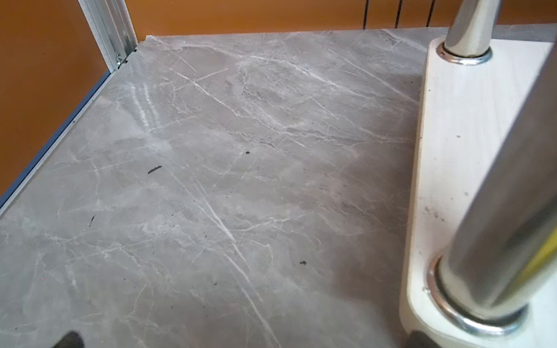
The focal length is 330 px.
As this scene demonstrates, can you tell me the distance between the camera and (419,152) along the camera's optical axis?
6.73 inches

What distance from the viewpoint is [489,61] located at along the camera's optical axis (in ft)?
0.717

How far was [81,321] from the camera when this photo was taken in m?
0.186

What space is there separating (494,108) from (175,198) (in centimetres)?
20.7

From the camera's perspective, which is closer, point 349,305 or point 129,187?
point 349,305

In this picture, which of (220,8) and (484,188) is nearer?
(484,188)

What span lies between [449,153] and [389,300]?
0.080 metres

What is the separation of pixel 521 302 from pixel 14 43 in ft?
1.404

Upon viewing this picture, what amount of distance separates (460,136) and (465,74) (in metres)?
0.058

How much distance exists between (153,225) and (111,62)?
1.082 ft

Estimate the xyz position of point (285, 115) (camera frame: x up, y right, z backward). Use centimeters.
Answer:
(5.0, 0.5, -30.1)

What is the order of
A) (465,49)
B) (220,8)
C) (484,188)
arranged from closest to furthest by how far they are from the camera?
(484,188), (465,49), (220,8)

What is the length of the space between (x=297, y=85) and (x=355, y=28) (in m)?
0.155

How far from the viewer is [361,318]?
183mm

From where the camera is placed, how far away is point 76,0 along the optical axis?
38.3cm

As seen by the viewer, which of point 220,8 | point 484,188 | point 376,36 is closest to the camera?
point 484,188

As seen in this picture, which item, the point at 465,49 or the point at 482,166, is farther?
the point at 465,49

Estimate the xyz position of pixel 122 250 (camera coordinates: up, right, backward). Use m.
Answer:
(-0.048, -0.107, -0.216)

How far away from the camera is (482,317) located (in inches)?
4.52

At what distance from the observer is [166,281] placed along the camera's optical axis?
0.201 meters

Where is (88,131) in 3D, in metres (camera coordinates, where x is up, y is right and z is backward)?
(0.039, -0.187, -0.305)

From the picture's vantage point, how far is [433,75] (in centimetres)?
21.2

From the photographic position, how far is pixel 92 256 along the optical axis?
0.215m
